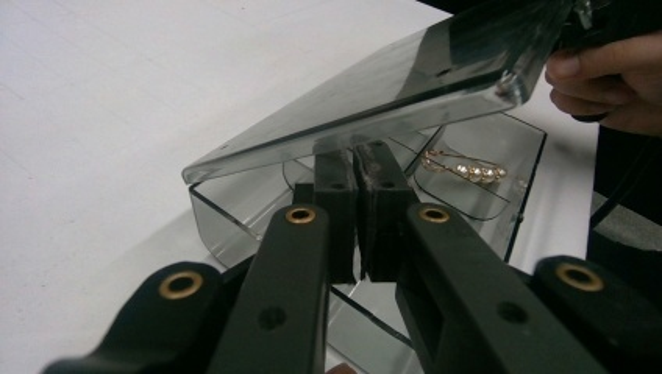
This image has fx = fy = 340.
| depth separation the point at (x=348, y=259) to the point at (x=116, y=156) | 4.5 inches. |
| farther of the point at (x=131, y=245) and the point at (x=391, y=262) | The point at (x=131, y=245). |
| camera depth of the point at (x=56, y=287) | 5.7 inches. |
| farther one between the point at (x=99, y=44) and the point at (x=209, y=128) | The point at (x=99, y=44). |
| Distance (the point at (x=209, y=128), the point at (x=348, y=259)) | 7.0 inches. |
